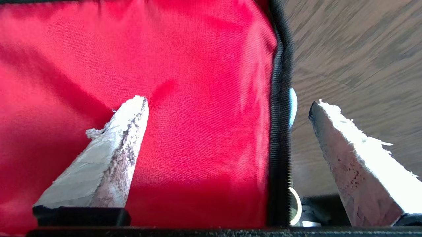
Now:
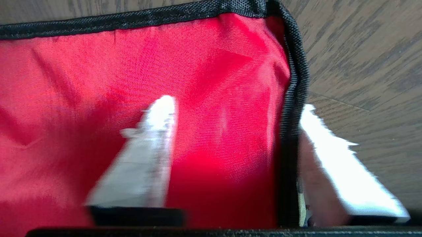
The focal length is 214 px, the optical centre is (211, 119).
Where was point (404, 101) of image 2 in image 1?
[383, 78]
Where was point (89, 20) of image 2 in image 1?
out of view
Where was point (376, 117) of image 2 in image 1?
[358, 95]
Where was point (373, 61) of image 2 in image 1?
[361, 35]
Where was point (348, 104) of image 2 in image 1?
[335, 81]
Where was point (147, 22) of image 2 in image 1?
out of view
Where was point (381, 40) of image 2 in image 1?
[371, 13]
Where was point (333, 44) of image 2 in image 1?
[328, 15]
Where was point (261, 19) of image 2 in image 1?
out of view
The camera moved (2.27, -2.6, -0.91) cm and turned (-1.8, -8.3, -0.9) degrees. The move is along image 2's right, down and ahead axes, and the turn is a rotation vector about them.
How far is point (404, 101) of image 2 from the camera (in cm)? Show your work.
Match in image 1: (383, 78)
Lens distortion: small
Without the rotation = (383, 78) rotated by (1.8, 8.3, 0.9) degrees = (444, 68)
Parallax in x = 444 − 404 = 40 px
Pixels from centre = 444 − 211 = 233 px
Depth = (focal length × move right − pixels from centre × move ahead) / parallax = (214 × 2.27 − 233 × (-0.91)) / 40 = (485.78 − (-212.03)) / 40 = 697.81 / 40 = 17.4 cm
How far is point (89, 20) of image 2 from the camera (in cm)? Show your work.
Match in image 1: out of view, so can't triangulate
Depth by eye ≈ 14.4 cm
